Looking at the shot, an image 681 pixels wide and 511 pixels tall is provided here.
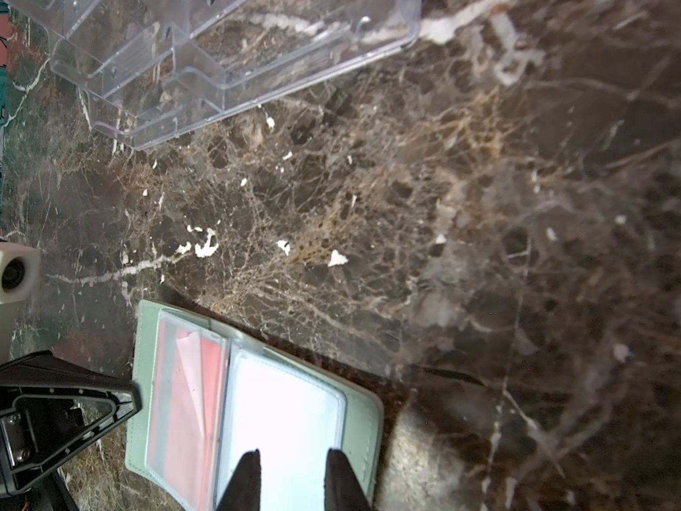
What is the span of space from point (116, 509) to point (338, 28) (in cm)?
32.6

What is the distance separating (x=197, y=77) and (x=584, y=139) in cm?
18.0

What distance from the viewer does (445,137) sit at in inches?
4.51

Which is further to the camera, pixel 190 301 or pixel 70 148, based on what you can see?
pixel 70 148

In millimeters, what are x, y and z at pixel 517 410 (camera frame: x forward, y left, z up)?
(100, -49, -41)

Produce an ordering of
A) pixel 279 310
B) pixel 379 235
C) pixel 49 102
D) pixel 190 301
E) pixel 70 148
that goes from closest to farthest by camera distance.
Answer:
pixel 379 235 → pixel 279 310 → pixel 190 301 → pixel 70 148 → pixel 49 102

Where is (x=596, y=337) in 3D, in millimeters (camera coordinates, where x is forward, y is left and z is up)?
(93, -62, -20)

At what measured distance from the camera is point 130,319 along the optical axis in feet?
0.72

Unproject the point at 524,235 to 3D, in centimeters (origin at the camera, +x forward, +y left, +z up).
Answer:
(10.2, -5.0, 0.5)

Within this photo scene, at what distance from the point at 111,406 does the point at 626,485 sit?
227mm

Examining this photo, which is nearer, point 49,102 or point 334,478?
point 334,478

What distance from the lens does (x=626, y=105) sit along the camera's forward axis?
94mm

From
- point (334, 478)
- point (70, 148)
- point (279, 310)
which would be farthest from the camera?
point (70, 148)

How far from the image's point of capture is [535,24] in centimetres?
10.5

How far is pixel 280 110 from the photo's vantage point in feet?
0.50

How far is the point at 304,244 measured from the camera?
0.14 m

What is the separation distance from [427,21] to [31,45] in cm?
51.4

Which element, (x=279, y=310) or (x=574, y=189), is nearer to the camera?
(x=574, y=189)

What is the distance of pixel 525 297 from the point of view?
101 millimetres

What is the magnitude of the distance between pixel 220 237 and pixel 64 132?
278 millimetres

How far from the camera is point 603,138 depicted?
0.10 meters

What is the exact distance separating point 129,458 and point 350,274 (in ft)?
0.66

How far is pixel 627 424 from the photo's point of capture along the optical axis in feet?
0.29
